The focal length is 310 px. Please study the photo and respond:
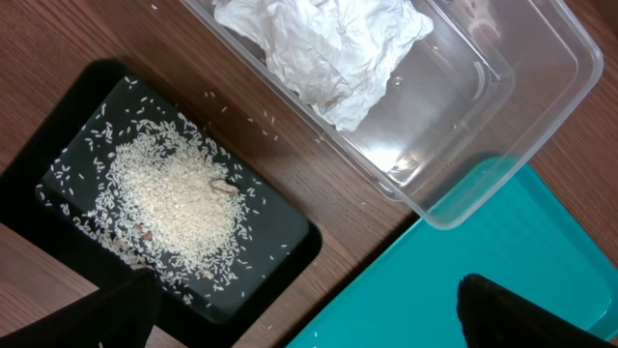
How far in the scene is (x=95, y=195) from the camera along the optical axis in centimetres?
32.5

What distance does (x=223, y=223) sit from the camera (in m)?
0.341

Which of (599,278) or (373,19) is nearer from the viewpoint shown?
(373,19)

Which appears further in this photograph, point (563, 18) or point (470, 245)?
point (470, 245)

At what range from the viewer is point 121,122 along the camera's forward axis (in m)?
0.314

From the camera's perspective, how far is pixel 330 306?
0.371 m

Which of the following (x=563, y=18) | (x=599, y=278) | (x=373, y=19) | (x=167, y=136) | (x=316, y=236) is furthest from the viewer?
(x=599, y=278)

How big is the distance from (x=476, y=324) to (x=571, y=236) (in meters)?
0.402

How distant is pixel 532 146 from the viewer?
0.798 feet

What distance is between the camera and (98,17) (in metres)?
0.297

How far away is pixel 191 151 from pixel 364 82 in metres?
0.188

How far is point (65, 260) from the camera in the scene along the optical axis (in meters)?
0.335

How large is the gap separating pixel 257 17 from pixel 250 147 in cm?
12.6

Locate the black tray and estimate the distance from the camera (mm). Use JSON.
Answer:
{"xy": [280, 241], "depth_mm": 352}

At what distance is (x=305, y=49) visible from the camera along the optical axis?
26.2 centimetres

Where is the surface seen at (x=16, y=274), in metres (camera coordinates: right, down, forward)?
(-0.316, 0.106, 0.335)

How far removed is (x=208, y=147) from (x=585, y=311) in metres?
0.514

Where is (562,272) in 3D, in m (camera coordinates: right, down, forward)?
(0.317, 0.122, 0.390)
